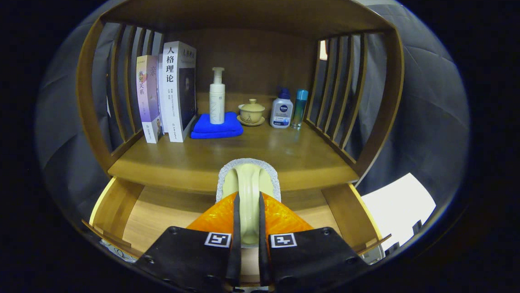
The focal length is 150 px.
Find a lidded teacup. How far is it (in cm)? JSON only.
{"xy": [251, 112], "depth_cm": 41.5}
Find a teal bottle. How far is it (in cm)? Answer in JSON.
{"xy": [299, 108], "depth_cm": 43.1}
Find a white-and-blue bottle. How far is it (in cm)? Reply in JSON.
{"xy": [280, 110], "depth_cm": 42.0}
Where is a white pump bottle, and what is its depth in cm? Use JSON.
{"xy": [217, 96], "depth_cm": 37.3}
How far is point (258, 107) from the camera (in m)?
0.425
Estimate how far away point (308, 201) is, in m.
0.319
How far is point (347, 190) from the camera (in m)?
0.246
